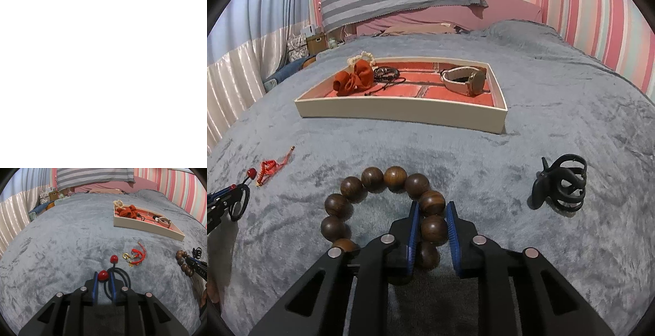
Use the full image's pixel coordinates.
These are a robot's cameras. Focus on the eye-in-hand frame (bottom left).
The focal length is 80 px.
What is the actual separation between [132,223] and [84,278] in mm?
209

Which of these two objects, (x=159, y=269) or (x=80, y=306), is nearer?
(x=80, y=306)

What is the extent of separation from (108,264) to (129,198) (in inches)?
43.07

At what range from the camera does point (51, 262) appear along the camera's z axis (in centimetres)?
14.5

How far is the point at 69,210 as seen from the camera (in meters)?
0.407

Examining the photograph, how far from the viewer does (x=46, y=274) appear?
0.125 metres

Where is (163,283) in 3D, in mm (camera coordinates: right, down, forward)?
(114, 59, 111)

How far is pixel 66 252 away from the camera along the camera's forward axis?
166 millimetres

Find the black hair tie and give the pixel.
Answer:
[116,279]

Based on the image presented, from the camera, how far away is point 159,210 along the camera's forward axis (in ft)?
1.807

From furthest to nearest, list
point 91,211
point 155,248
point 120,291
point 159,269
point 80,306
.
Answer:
point 91,211
point 155,248
point 159,269
point 120,291
point 80,306

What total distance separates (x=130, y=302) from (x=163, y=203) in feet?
3.655

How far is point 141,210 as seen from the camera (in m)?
0.385

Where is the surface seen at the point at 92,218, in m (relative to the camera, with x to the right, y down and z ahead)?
(-0.044, -0.135, 0.292)

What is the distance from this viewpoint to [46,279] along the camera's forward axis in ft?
0.383

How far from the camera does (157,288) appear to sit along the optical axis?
0.108 m

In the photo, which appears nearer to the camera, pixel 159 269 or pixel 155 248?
pixel 159 269

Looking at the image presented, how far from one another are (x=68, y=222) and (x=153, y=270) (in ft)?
1.045
